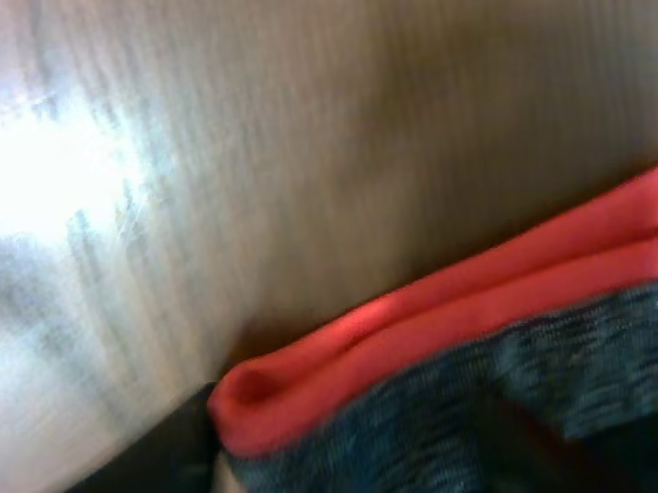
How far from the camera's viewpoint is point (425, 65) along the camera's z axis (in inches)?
3.47

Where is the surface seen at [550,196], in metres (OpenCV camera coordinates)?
(0.050, -0.011, 0.097)

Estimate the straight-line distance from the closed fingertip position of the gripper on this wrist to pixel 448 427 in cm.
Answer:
2.4

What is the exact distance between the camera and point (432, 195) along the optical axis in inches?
3.70

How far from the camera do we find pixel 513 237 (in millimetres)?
98

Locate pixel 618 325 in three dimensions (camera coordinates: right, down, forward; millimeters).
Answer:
(65, 18, 97)

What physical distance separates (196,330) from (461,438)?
0.062 meters

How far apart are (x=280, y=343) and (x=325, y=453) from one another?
0.024 metres

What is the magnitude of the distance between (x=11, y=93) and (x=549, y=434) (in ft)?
0.351

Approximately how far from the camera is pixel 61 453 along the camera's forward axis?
96 mm

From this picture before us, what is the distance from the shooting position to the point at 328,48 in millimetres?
85

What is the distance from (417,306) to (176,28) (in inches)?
2.80

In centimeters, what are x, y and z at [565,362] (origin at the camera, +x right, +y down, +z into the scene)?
(5.3, 2.6, 9.7)

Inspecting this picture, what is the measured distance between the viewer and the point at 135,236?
3.48 inches

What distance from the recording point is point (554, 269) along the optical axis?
94 mm

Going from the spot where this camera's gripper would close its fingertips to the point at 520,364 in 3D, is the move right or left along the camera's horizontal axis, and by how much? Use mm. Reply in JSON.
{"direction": "right", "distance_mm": 39}

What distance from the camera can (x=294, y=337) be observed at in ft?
0.318

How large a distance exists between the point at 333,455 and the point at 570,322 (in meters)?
0.059

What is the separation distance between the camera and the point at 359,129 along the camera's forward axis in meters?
0.089

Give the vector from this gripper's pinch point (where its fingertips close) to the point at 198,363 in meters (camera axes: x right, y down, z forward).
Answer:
(-0.031, -0.009, 0.000)
